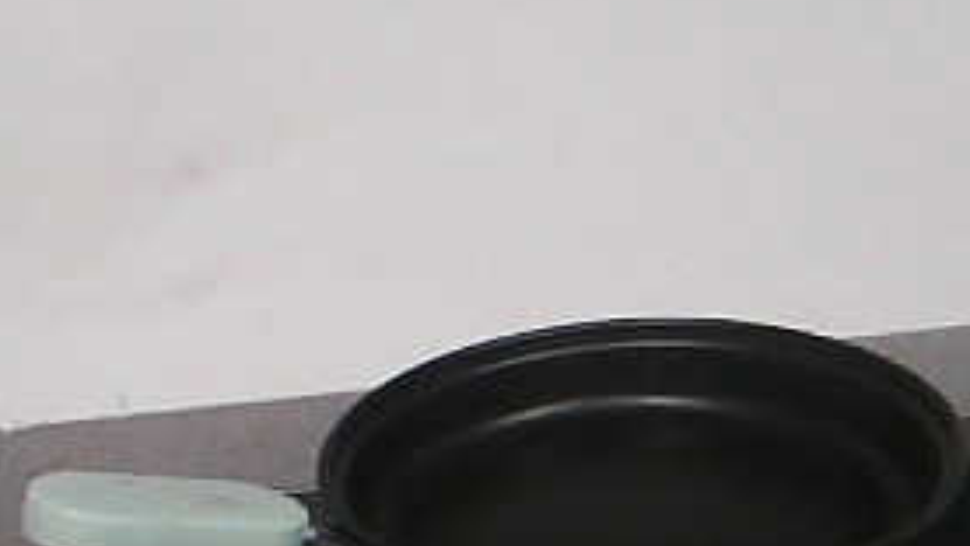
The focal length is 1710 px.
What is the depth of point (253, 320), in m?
0.71
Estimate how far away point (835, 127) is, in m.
0.70
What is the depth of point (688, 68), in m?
0.68
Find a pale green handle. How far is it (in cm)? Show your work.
Location: (110, 519)
Endpoints: (22, 514), (306, 524)
Size in the image = sqrt((306 - 22)**2 + (524 - 514)**2) = 284 px
Real size ~ 5.1 cm
Depth = focal length * real size / size in the image = 1710 * 5.1 / 284 = 30.7 cm
